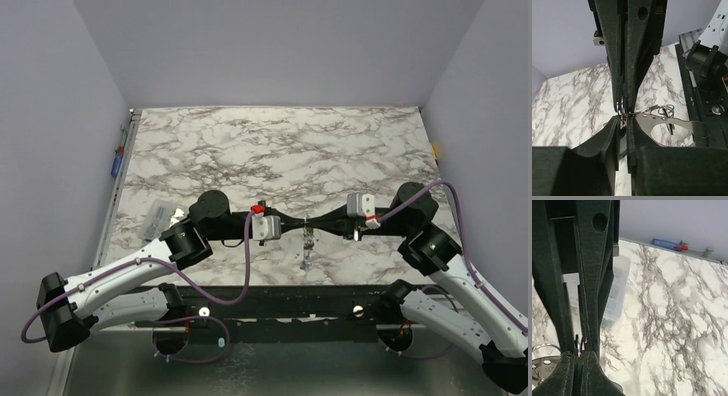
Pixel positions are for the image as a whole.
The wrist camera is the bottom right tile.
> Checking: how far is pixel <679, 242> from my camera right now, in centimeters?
92.1
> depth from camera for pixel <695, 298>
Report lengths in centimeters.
75.5
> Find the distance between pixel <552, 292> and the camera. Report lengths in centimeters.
14.4
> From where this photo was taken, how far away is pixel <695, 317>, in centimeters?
70.3
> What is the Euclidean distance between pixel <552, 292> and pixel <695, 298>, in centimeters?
64.7
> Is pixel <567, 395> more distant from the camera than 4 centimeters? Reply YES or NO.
YES.
